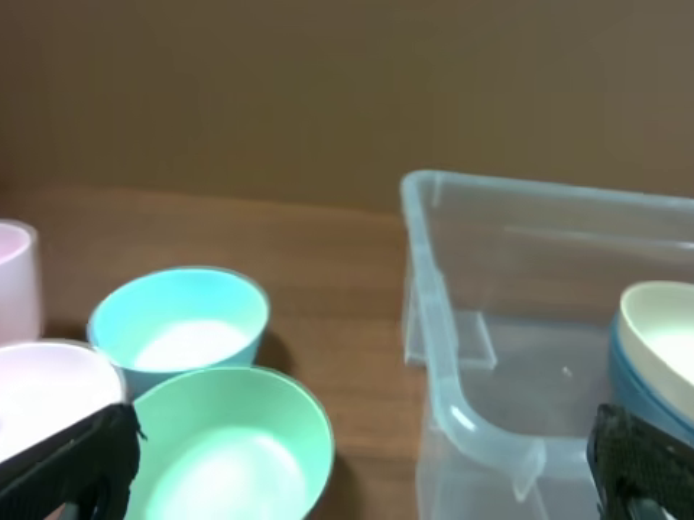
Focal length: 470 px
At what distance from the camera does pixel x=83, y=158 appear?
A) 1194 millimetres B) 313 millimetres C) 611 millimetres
C

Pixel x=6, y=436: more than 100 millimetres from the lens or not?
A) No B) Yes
B

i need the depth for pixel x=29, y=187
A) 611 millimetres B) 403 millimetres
A

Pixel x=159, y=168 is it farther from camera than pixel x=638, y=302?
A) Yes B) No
A

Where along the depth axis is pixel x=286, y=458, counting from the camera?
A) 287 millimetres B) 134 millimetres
A

